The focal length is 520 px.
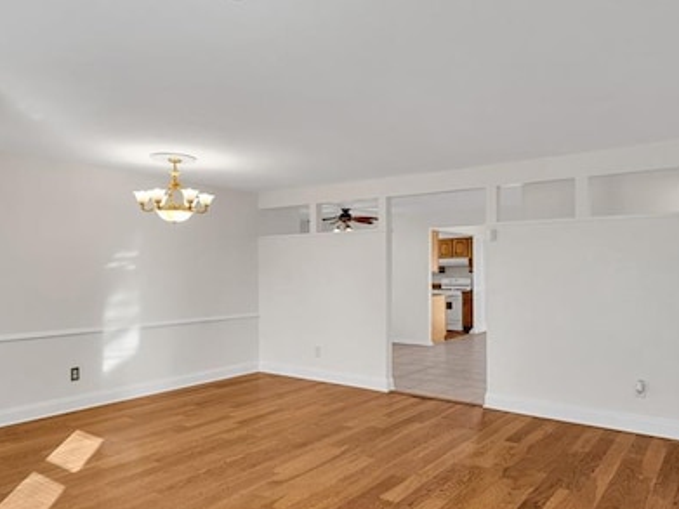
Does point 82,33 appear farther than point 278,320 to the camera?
No

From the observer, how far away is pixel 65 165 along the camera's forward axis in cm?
510

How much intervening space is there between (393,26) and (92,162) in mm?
3814

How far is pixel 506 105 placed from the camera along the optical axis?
324cm

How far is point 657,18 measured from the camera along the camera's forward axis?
2139 millimetres

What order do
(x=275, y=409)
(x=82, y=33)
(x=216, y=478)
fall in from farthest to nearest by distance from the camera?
(x=275, y=409), (x=216, y=478), (x=82, y=33)

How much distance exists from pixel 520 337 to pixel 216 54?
3.53m

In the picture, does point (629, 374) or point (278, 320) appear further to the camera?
point (278, 320)

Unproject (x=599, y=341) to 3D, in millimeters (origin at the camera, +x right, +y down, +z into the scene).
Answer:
(2210, 737, 4255)

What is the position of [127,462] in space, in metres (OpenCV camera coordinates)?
(-1.45, 1.44, 3.62)

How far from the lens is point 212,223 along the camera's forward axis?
639 cm

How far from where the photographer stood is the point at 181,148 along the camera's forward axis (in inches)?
176

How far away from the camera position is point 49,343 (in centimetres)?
494

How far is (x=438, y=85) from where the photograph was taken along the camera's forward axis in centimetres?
296

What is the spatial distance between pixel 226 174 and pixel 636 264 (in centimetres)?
399

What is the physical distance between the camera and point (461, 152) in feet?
14.7

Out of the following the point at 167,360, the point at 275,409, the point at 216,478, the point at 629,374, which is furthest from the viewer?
the point at 167,360

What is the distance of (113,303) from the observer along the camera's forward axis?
5.42 metres

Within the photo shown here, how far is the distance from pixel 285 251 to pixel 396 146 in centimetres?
278

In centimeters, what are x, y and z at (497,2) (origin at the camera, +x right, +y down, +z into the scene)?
(62, -98, 205)

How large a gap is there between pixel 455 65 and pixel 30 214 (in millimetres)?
4027

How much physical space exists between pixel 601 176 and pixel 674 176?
0.56 meters

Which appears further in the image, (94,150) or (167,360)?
(167,360)
